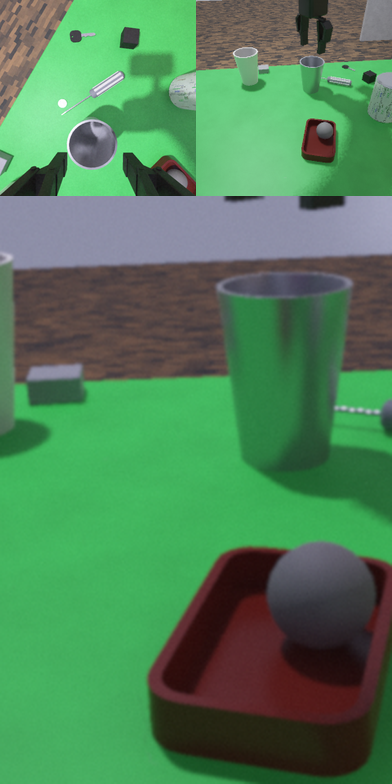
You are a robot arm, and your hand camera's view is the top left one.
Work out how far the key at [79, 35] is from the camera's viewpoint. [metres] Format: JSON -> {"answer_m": 0.278}
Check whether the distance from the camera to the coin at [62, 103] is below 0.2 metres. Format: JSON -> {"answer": false}
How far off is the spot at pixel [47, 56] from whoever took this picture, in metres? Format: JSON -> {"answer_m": 0.277}
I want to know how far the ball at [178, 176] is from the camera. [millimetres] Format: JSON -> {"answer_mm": 263}
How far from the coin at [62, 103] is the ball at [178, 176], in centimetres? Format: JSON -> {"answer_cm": 26.8}
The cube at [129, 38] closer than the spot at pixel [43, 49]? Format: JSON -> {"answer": true}
